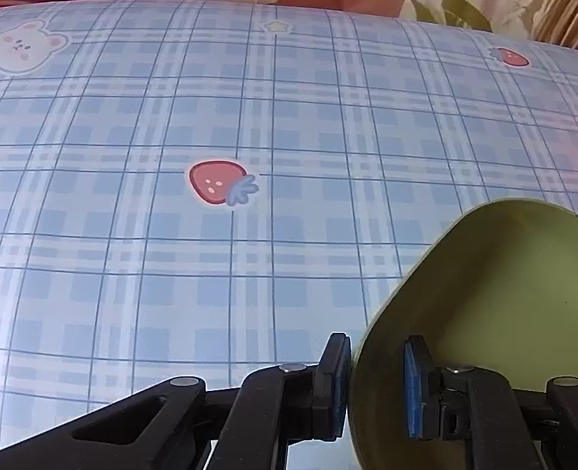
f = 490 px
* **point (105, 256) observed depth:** 193 millimetres.
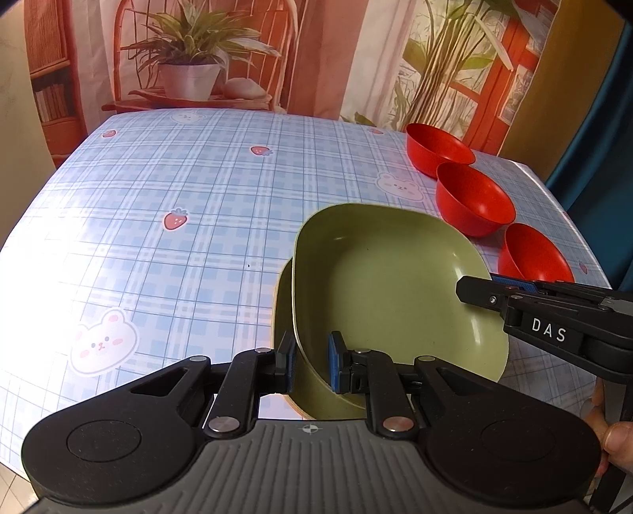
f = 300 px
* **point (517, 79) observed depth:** 433 millimetres.
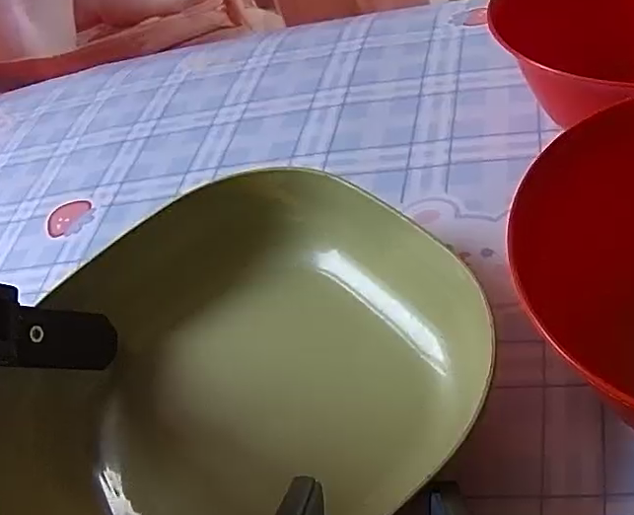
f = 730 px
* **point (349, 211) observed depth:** 215 millimetres.
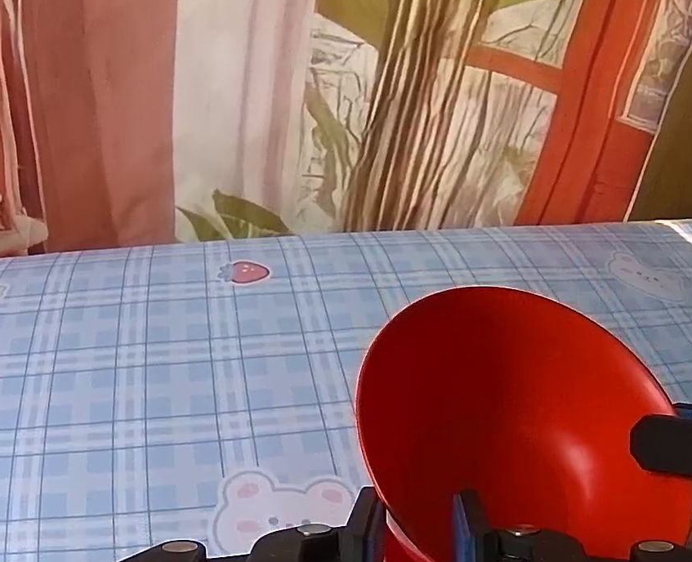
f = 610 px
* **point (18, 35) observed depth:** 364 millimetres.
